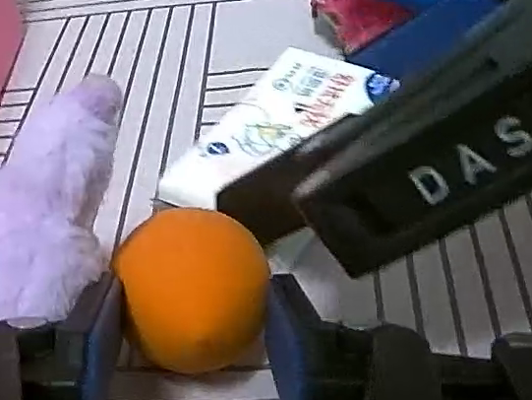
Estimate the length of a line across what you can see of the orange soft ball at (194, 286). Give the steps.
Real size ≈ 3.7 cm
Endpoints: (180, 208), (211, 372)
Apparent size = √((211 − 180)² + (372 − 208)²) = 167 px
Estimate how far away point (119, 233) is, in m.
0.22
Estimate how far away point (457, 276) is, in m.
0.19
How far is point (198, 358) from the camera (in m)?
0.15
